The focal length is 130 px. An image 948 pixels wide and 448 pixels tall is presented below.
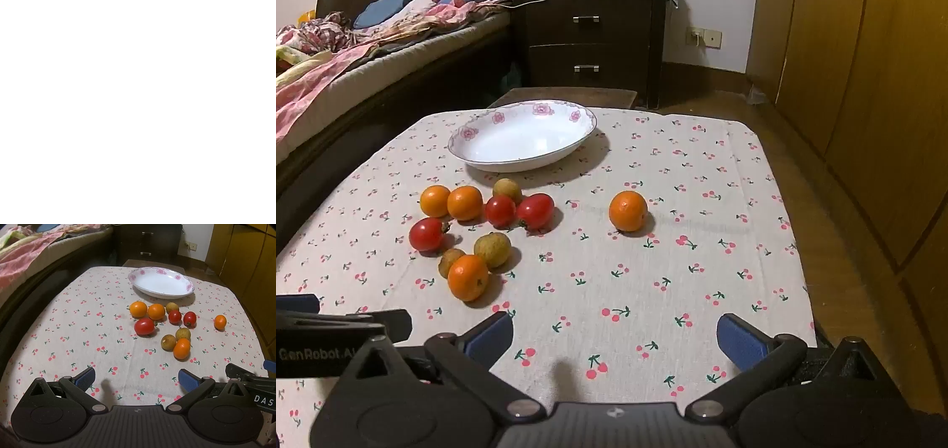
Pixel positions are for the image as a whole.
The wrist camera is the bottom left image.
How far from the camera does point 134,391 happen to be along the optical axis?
0.17 m

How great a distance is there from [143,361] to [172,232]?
1.13 m

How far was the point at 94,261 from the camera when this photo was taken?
60.6 cm

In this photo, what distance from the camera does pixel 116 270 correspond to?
42.7cm

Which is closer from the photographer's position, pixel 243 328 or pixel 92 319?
pixel 92 319

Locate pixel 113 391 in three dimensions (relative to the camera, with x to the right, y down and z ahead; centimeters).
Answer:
(-3.4, 7.4, 17.3)

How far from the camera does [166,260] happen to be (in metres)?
1.00

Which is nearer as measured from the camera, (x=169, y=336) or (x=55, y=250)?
(x=169, y=336)

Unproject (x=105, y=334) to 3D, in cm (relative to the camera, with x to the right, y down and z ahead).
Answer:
(-5.9, -1.0, 23.5)

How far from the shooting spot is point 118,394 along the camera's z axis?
17.1 centimetres

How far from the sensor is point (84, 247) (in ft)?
1.50

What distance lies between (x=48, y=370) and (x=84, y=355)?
72mm

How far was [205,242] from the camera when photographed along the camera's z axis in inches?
40.42

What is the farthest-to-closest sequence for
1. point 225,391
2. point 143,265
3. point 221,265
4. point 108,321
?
point 221,265, point 143,265, point 108,321, point 225,391

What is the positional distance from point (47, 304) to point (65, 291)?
66mm

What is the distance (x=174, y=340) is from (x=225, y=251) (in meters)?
1.26

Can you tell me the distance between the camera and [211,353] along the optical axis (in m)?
0.23
